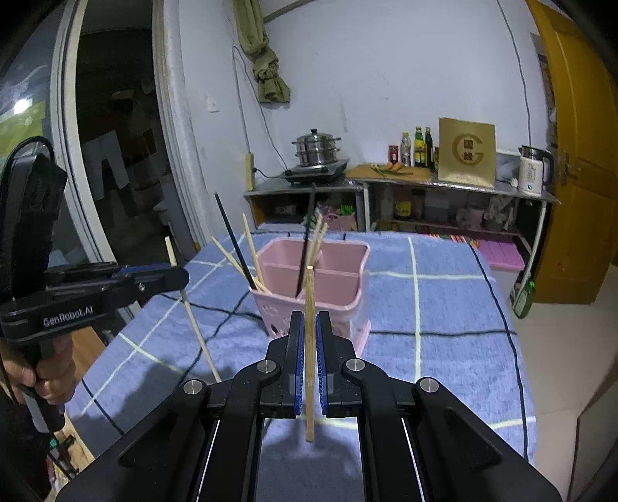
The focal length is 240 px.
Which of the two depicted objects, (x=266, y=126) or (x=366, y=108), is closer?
(x=366, y=108)

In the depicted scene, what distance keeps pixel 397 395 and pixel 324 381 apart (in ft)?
0.084

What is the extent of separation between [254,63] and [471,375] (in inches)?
76.52

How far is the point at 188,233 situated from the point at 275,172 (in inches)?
34.35

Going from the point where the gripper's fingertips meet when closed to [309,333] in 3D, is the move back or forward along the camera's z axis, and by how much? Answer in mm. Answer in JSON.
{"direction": "back", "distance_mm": 19}

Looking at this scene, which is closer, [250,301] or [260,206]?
[250,301]

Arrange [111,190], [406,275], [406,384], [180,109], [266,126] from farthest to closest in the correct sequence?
[111,190], [266,126], [180,109], [406,275], [406,384]

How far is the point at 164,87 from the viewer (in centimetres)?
86.9

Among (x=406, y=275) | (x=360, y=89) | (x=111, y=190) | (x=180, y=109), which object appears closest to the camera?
(x=406, y=275)

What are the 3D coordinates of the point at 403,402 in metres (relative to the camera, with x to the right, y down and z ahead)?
(0.030, 0.046, 0.061)

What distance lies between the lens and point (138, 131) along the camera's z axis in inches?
83.75

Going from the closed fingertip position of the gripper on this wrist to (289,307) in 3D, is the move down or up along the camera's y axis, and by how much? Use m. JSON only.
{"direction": "down", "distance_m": 0.023}

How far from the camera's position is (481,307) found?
1.073 ft

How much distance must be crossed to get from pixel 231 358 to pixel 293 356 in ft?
0.989

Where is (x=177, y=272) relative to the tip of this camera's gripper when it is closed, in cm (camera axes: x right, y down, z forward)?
(-9.7, -2.7, 2.7)

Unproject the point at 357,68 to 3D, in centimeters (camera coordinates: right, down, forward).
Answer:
(32.7, -124.9, 116.3)

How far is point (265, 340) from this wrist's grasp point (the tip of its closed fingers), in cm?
26.3

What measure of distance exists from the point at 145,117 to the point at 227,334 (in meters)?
3.165

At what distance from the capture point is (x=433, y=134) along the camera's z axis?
3.924 ft

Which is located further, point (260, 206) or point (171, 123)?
point (260, 206)

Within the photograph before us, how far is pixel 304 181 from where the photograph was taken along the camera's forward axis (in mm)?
1296

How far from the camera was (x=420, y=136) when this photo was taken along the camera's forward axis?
121.0 cm

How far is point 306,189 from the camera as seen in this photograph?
48.88 inches

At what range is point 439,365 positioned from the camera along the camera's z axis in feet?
0.865

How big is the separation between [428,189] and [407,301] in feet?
3.878

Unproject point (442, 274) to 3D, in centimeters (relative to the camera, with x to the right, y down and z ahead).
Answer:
(27.4, 3.2, 42.9)

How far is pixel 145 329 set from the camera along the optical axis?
416 millimetres
